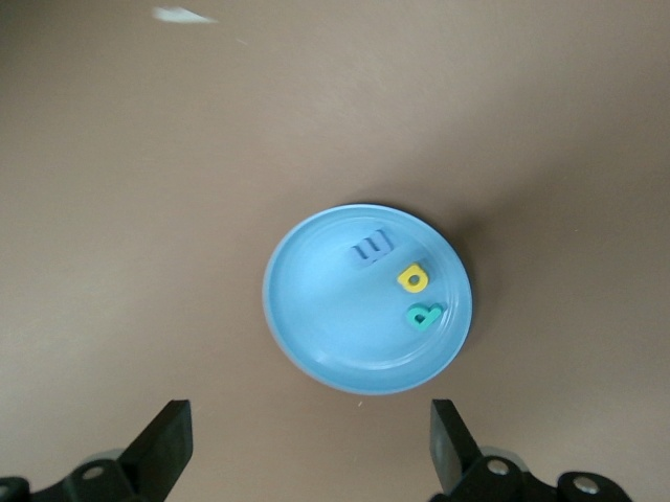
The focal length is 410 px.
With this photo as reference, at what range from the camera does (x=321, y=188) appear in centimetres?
38.1

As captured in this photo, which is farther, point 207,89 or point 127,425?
point 127,425

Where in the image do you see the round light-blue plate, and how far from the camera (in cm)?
[315,335], 42.1 cm

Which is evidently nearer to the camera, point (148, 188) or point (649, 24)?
point (649, 24)

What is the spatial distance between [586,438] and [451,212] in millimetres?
278

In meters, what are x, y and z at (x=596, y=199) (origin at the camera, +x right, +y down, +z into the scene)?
(0.218, -0.048, 0.341)

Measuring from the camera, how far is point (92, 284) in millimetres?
465

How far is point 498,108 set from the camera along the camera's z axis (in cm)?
33.2

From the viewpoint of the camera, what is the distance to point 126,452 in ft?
0.375

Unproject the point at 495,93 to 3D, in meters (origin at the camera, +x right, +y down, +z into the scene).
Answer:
(0.128, -0.132, 0.329)

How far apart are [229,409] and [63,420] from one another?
0.254 metres

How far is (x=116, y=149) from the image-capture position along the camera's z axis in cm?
40.5

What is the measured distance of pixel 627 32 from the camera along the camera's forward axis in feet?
0.987

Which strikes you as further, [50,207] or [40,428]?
[40,428]

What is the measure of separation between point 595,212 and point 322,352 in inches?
11.19

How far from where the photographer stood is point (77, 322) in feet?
1.597

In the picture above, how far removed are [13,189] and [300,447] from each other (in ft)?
1.436

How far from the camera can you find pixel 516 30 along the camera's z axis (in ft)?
1.026
